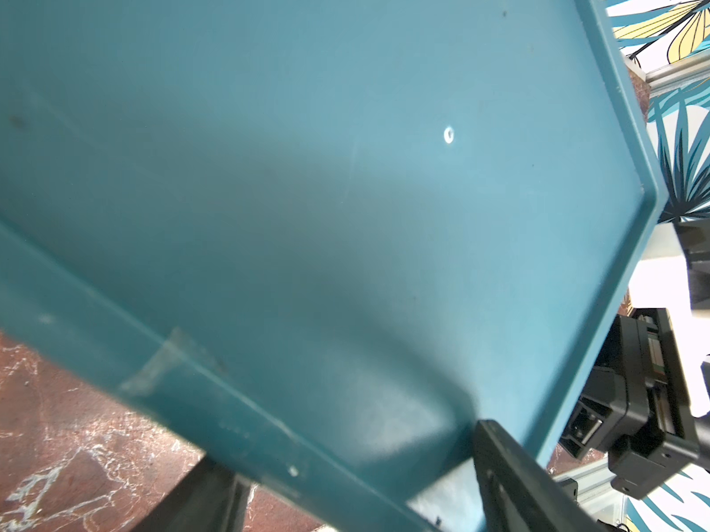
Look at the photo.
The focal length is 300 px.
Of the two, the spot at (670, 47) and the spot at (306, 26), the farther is the spot at (670, 47).
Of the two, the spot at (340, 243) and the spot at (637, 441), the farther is the spot at (637, 441).
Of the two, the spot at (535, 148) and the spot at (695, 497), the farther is the spot at (695, 497).
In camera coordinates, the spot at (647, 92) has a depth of 24.0 inches.
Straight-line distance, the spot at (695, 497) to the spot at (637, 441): 26.8 inches.
